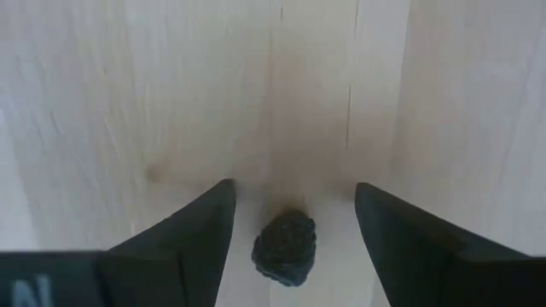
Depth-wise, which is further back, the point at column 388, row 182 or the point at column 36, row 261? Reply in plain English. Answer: The point at column 388, row 182, I'd say.
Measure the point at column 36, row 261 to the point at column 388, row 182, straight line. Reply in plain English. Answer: Just about 9.9 centimetres.
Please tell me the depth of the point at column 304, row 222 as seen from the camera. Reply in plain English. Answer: 9.7 centimetres, roughly.
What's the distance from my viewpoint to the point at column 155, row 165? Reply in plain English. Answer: Roughly 9.6 centimetres.
